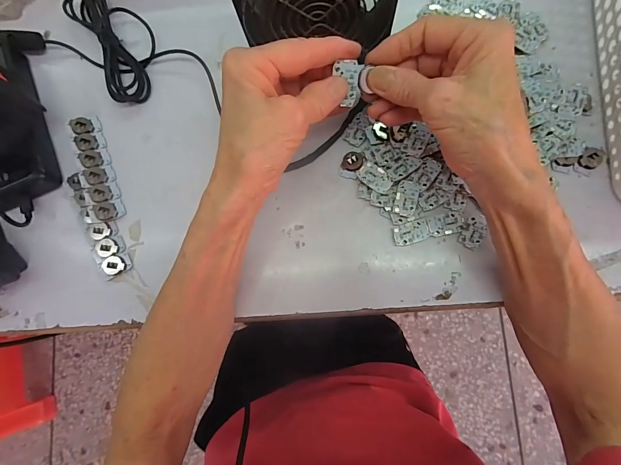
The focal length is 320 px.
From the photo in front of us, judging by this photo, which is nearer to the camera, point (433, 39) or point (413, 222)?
point (433, 39)

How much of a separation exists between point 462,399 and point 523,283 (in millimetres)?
946

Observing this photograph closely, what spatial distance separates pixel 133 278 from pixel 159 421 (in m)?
0.12

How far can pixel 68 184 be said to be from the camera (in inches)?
12.12

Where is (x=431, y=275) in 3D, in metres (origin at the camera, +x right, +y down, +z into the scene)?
(0.102, 0.037, 0.271)

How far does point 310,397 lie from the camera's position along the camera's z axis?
381 mm

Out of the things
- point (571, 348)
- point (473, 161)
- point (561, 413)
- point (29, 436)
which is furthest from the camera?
point (29, 436)

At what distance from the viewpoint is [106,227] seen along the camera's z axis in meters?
0.30

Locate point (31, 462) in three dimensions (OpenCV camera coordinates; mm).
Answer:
(-957, 793, 1106)

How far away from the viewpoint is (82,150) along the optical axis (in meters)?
0.31

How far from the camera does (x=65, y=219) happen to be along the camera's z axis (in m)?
0.31

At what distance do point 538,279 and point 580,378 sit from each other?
0.08m

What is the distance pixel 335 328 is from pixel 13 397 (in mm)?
1072

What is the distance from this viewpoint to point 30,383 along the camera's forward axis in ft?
3.55

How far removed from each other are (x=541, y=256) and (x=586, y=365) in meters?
0.09

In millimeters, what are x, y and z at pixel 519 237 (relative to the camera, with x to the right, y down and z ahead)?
(137, 3, 212)

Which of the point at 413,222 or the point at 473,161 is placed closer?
the point at 473,161

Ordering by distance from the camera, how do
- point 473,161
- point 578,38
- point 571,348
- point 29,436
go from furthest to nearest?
point 29,436 → point 578,38 → point 571,348 → point 473,161

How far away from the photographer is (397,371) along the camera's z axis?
43.6 cm

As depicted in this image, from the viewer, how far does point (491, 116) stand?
0.18 metres

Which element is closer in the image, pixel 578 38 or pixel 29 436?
pixel 578 38

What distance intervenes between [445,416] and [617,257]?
0.26 m

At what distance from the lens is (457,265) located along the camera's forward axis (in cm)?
27.1
